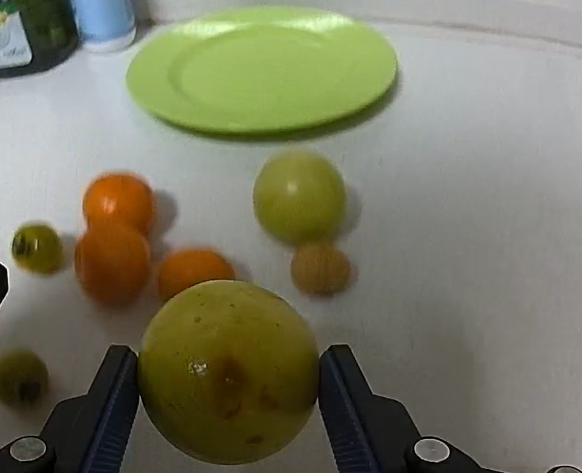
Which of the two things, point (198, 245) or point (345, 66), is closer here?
point (198, 245)

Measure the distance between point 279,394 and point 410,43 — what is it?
42.4 cm

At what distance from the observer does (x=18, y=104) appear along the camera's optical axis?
0.393 meters

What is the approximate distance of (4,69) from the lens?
42.1 centimetres

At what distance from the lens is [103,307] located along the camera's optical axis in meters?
0.237

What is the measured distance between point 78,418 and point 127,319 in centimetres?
15.4

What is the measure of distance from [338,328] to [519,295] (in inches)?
3.96

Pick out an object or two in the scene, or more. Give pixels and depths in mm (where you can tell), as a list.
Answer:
- large yellow-green fruit [230,371]: 103 mm
- smaller mandarin [195,272]
- small brown round fruit [321,268]: 229 mm
- green apple-like fruit [298,196]: 240 mm
- small green tomato [37,247]: 236 mm

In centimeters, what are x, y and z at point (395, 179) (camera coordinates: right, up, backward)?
(6.6, 3.5, -30.3)

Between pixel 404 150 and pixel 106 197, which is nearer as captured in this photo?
pixel 106 197

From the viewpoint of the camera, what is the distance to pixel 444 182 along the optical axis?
0.301 meters

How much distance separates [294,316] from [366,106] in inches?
10.85

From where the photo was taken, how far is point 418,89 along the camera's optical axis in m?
0.382

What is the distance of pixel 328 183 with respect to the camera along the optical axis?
243mm

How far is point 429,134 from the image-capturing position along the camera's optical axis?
337 millimetres

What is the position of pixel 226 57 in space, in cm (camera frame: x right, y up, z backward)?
(-5.5, 15.9, -41.3)

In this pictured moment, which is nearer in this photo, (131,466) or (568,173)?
(131,466)

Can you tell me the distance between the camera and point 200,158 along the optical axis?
0.320 metres
